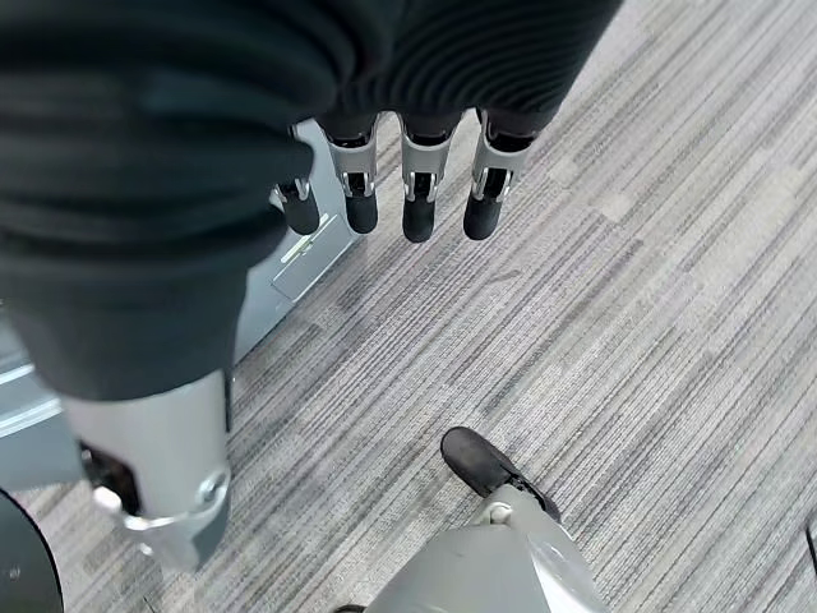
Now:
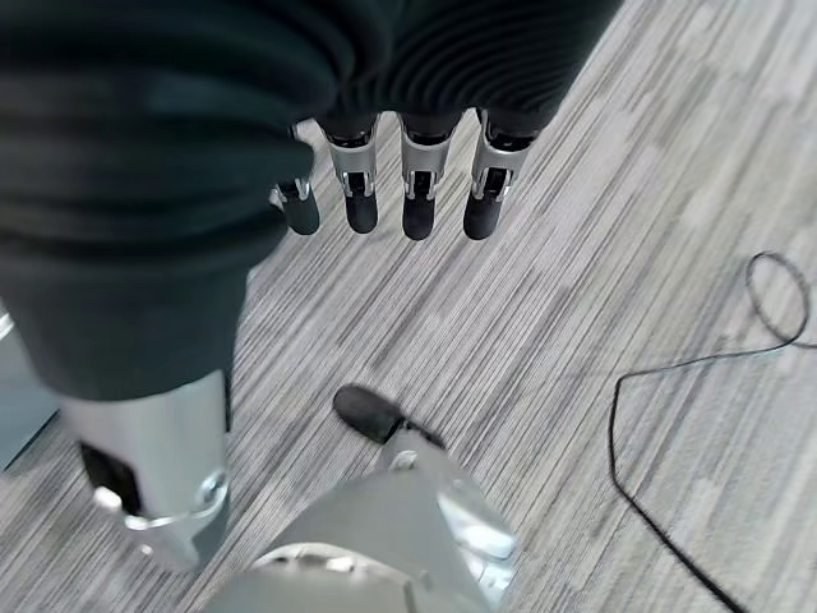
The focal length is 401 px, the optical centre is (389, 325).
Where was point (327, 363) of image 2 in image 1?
[436, 401]
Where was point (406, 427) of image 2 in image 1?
[518, 484]
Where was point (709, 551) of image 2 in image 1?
out of view
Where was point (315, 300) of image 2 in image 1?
[431, 335]
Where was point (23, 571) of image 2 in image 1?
[130, 562]
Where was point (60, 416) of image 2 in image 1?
hidden
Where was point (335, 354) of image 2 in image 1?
[445, 393]
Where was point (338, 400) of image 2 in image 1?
[446, 442]
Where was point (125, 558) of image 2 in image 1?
[225, 567]
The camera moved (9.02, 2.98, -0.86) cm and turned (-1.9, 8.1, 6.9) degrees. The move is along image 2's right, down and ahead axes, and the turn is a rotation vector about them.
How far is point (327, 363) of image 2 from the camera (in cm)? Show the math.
Same point in image 1: (436, 401)
Lens distortion: small
With the camera's turn undone = (436, 401) rotated by (1.9, -8.1, -6.9) degrees = (387, 384)
Shift in x = 387 - 327 = 60 px
Pixels from centre = 387 - 389 = -2 px
Depth = (focal length × move right - pixels from centre × move ahead) / shift = (401 × 9.02 - (-2) × (-0.86)) / 60 = (3617.02 - 1.72) / 60 = 3615.3 / 60 = 60.3 cm
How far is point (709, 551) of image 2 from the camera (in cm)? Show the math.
Same point in image 1: out of view, so can't triangulate
Depth ≈ 56.9 cm
